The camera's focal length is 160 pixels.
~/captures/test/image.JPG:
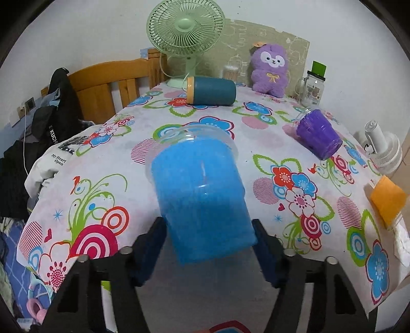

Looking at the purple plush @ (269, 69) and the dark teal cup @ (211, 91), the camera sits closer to the dark teal cup.
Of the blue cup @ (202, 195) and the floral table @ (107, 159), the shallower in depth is the blue cup.
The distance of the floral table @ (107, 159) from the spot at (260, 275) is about 222 millimeters.
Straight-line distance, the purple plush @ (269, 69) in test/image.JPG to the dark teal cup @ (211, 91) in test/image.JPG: 295 millimeters.
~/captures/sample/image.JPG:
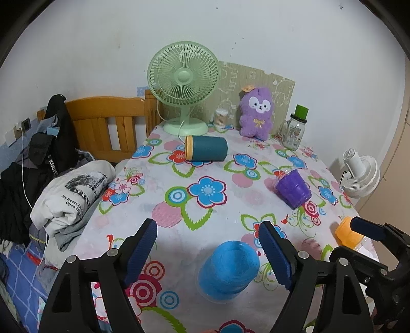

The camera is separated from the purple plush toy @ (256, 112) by 544 millimeters.
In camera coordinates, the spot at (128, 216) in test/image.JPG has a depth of 133 millimeters.
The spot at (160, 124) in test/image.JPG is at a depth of 256 millimeters.
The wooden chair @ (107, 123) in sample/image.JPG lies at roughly 654 millimeters from the camera.
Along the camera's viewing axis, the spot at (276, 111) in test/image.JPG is 350 millimeters out.
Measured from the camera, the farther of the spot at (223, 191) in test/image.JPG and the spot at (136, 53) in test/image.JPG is the spot at (136, 53) in test/image.JPG.
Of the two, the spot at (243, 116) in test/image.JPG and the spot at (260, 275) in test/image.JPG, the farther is the spot at (243, 116) in test/image.JPG.
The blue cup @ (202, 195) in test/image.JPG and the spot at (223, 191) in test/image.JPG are 12 millimeters apart.
